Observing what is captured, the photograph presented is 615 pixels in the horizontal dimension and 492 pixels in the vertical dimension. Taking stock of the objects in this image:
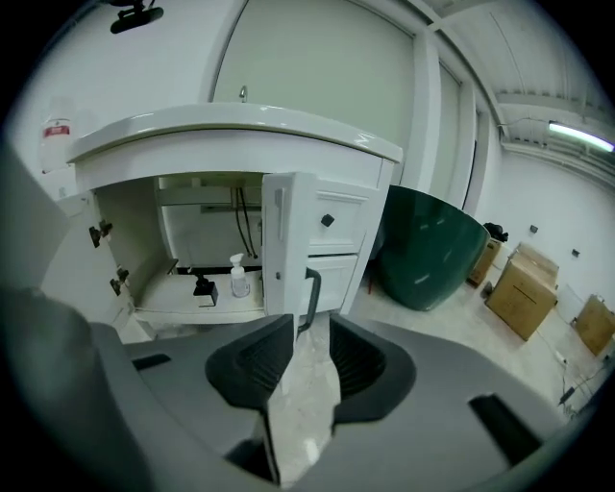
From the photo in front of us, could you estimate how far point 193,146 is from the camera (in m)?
0.220

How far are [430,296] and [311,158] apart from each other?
0.995m

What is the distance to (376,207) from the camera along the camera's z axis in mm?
419

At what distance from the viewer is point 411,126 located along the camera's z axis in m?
0.914

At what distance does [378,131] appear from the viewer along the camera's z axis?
886 millimetres

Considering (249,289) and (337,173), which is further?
(249,289)

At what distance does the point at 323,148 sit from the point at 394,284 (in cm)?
89.1

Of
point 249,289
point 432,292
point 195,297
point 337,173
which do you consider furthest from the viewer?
point 432,292

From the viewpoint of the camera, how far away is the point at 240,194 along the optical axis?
25.83 inches

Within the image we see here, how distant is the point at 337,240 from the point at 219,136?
0.396 meters

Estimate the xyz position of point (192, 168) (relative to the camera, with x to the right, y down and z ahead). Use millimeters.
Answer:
(-247, -161, 239)

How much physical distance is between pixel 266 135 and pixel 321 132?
119 mm

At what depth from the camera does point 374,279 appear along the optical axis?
108.4cm

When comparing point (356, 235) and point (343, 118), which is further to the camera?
point (343, 118)

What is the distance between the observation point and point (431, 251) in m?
0.556

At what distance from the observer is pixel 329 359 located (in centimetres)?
52.3

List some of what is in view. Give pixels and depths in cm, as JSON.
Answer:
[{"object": "soap bottle", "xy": [237, 275], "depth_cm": 47.1}, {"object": "green tub", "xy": [429, 250], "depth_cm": 56.3}]

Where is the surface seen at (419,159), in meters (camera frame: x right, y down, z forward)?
(0.924, -0.710, 0.947)
